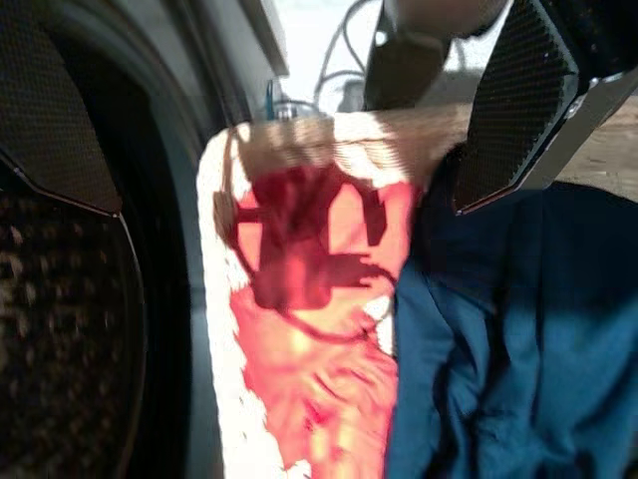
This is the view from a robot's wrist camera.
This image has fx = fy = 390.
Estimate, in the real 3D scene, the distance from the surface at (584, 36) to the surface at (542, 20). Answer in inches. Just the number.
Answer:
0.4
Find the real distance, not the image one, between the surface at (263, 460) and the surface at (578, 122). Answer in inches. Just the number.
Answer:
10.9
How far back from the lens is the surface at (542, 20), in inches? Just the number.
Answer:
2.7
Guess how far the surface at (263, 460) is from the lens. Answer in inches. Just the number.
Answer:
10.5
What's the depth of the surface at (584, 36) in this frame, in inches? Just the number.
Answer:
2.5
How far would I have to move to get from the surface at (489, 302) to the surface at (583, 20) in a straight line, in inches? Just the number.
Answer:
8.2
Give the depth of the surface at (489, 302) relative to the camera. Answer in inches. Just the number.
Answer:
9.7
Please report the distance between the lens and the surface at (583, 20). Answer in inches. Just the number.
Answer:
2.5
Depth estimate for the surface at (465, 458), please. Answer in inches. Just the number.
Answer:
9.9
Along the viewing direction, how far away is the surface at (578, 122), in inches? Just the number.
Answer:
2.6
